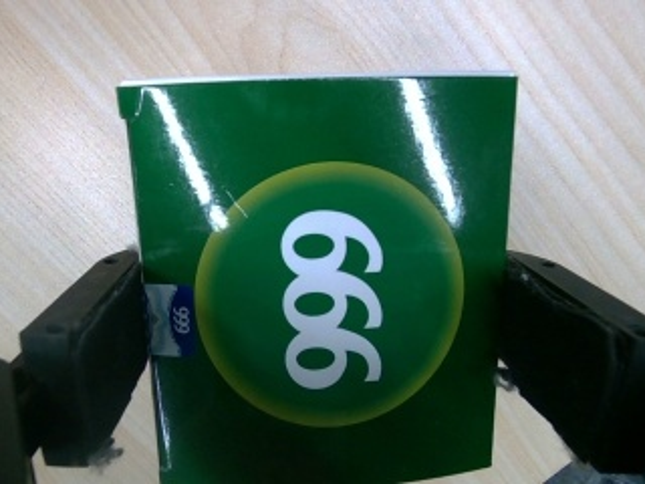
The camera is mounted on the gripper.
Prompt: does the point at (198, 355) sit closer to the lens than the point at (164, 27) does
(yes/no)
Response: Yes

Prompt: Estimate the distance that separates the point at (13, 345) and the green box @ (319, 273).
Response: 14.2 cm

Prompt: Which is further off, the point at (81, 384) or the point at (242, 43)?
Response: The point at (242, 43)

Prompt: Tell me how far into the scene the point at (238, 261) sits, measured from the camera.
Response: 7.9 cm

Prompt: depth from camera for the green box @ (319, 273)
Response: 8.2 cm

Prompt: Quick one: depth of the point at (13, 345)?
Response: 15.6 cm

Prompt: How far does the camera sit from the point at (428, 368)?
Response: 8.9 cm

